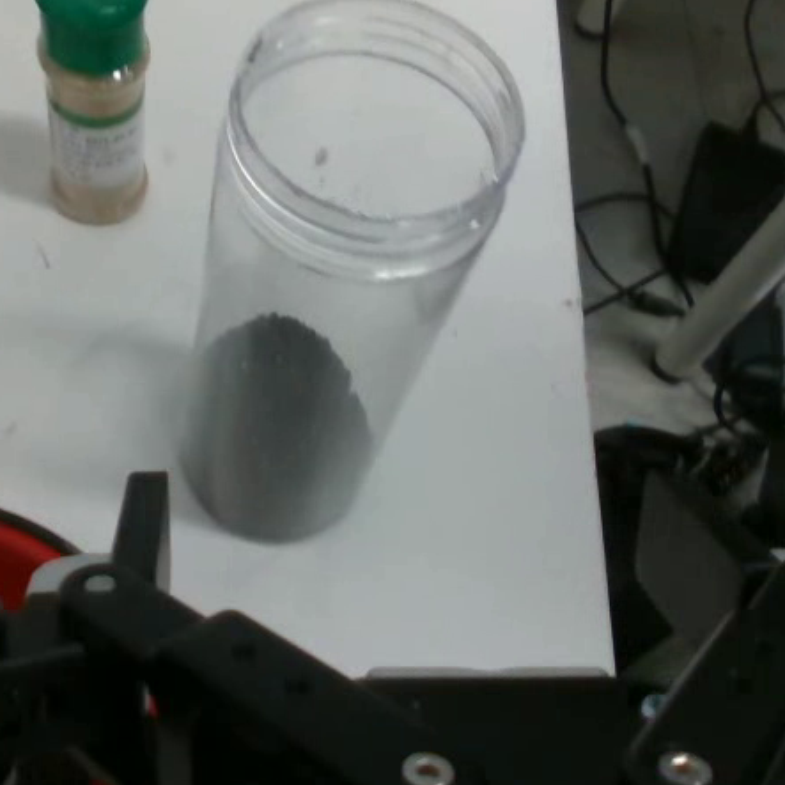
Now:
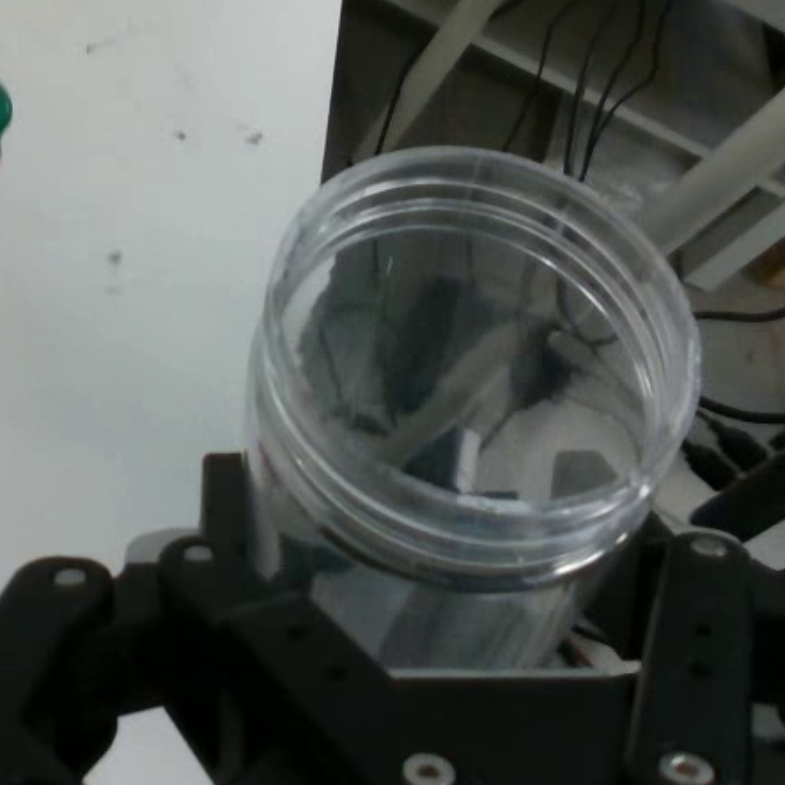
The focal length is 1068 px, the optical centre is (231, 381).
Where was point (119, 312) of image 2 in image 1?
hidden
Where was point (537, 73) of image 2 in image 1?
out of view
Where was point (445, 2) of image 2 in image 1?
out of view
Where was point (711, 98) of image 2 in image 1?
out of view
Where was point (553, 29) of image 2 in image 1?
out of view
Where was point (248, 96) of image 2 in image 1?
out of view
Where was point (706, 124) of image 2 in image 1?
out of view
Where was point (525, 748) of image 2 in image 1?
on the gripper
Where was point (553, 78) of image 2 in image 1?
out of view
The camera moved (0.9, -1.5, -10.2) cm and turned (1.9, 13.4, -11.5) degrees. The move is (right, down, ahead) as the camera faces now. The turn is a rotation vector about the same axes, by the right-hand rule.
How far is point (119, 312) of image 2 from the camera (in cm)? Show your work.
Same point in image 1: hidden, so can't triangulate
Depth ≈ 52.5 cm
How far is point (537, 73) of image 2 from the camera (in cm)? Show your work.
Same point in image 1: out of view, so can't triangulate
Depth ≈ 127.4 cm
